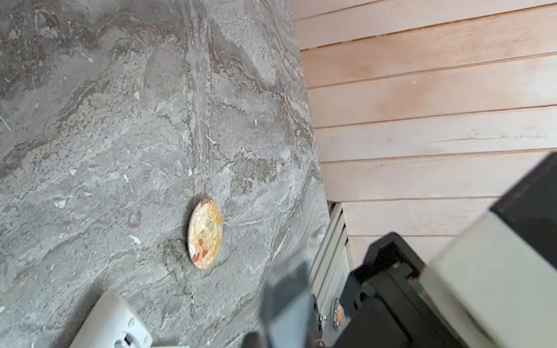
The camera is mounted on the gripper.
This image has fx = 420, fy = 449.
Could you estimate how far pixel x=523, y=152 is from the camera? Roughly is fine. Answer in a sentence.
The estimated depth of pixel x=523, y=152 from the camera is 67 cm.
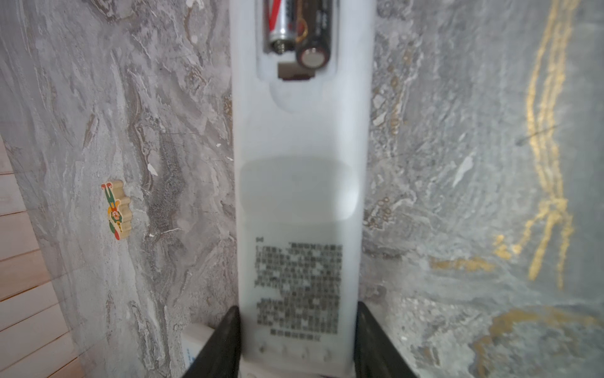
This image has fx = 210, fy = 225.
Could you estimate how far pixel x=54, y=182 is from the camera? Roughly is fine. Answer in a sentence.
The estimated depth of pixel x=54, y=182 from the camera is 27 cm.
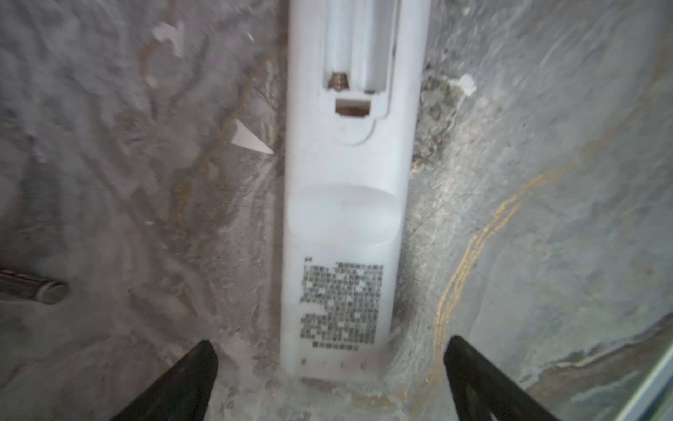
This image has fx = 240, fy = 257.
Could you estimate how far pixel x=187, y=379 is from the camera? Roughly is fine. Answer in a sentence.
The estimated depth of pixel x=187, y=379 from the camera is 8 cm.
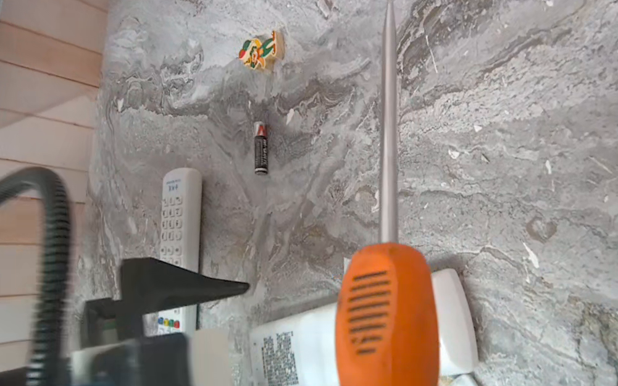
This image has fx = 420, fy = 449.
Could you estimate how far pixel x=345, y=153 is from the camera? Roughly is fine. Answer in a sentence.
The estimated depth of pixel x=345, y=153 from the camera is 29 cm.
